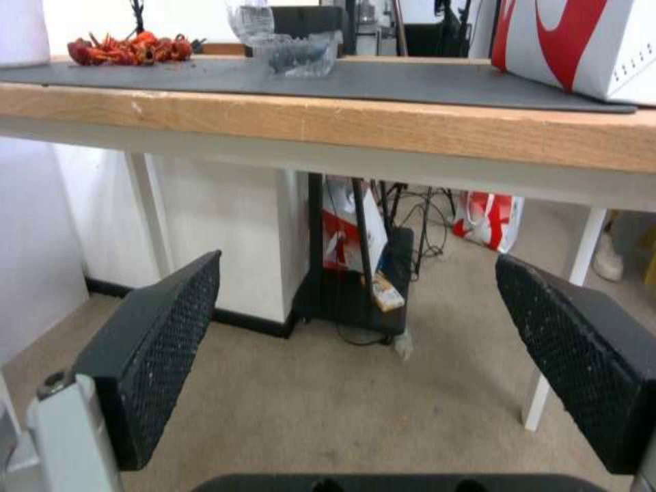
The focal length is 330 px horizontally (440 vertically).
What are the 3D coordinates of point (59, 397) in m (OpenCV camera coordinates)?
(-0.052, 0.021, 0.064)

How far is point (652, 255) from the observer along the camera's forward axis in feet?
5.29

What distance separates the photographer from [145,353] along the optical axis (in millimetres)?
75

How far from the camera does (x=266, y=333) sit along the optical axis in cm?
125.6

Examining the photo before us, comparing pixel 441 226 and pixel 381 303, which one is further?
pixel 441 226

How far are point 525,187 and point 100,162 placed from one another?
1.41m

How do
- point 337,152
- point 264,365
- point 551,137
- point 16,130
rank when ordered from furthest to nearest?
point 264,365
point 16,130
point 337,152
point 551,137

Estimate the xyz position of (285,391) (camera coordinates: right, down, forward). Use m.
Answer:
(-0.137, 0.341, 1.063)

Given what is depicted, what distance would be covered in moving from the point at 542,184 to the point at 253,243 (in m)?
1.01

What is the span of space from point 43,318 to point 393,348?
52.90 inches

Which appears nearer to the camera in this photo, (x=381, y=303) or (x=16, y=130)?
(x=16, y=130)

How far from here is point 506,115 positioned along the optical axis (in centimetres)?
20.4

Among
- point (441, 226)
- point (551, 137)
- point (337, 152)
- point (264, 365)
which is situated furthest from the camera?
point (441, 226)

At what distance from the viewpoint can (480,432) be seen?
3.102 ft

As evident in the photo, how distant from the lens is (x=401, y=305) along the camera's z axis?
124.2 centimetres

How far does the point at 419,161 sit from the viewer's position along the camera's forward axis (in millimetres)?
231

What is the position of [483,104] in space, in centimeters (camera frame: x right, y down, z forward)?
(10.4, -7.4, 22.1)

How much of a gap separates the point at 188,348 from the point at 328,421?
95.8 cm

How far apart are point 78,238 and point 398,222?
1.54 meters

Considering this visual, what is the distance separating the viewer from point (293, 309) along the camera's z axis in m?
1.27

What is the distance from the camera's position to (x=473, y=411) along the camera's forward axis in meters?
1.00

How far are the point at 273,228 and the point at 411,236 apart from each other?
82.4 centimetres
